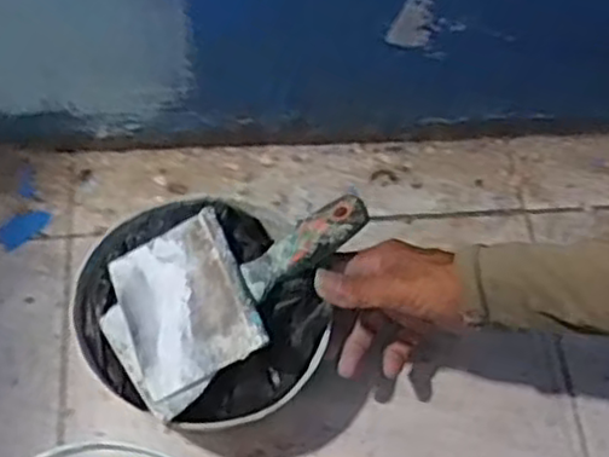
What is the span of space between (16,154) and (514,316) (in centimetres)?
45.8

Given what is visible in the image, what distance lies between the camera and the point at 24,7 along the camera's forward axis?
59.9cm

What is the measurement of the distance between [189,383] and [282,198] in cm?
23.1

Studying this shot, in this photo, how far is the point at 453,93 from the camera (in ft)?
2.354

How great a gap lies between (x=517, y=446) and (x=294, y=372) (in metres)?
0.194

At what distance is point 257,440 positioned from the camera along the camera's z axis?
2.081ft

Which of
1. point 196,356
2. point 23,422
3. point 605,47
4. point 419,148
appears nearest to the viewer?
point 196,356

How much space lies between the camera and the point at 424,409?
2.150 feet

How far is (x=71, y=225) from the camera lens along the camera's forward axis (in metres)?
0.715

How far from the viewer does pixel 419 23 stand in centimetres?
64.3

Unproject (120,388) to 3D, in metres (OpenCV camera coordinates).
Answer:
(-0.129, 0.112, 0.579)

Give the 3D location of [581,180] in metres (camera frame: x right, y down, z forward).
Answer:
(0.253, -0.044, 0.764)

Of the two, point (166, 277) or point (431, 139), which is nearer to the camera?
point (166, 277)

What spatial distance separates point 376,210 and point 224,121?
6.16 inches

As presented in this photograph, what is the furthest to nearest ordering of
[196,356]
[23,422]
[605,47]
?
[605,47], [23,422], [196,356]

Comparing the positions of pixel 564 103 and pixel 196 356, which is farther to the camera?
pixel 564 103

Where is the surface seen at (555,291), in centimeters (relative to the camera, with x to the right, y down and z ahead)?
(15.7, 4.0, 52.3)

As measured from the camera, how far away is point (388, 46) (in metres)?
0.663

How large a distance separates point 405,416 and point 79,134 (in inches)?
14.58

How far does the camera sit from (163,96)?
69.5 cm

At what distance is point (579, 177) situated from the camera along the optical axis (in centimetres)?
76.4

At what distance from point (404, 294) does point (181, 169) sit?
27.7 centimetres

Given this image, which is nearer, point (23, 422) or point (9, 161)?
point (23, 422)
